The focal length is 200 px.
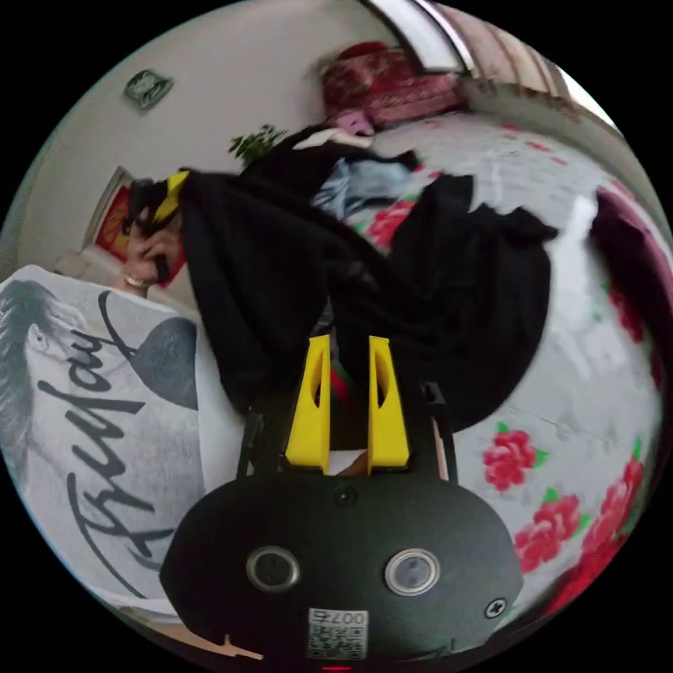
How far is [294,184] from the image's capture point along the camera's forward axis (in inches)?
23.37

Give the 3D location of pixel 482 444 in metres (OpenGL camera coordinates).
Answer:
(0.218, -0.149, -0.222)

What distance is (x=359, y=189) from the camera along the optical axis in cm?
53.4

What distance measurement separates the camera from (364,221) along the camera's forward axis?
0.535 metres

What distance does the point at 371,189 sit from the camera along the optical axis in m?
0.516

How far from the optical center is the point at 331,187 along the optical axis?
55.3 centimetres

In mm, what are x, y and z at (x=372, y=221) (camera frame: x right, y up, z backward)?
(110, 367, -519)

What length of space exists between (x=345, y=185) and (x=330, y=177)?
0.064 m

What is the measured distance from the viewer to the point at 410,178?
1.731 feet

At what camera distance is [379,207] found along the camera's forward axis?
1.753 ft

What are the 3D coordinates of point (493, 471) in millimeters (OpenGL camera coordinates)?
(233, -188, -198)

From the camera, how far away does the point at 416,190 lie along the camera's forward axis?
19.84 inches

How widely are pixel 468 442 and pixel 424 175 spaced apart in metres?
0.835

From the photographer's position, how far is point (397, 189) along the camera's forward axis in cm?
48.5
